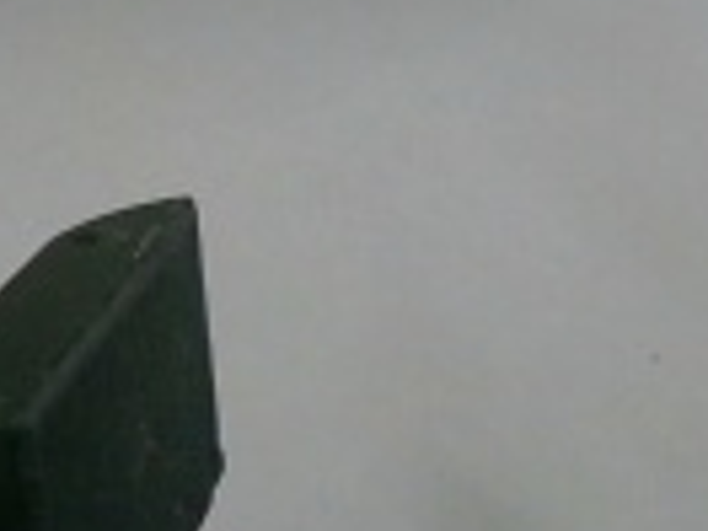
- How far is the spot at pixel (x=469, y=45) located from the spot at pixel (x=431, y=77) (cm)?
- About 1.1 cm
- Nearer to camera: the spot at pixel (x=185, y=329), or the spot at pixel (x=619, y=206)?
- The spot at pixel (x=185, y=329)
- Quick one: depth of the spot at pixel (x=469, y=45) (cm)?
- About 22.2 cm
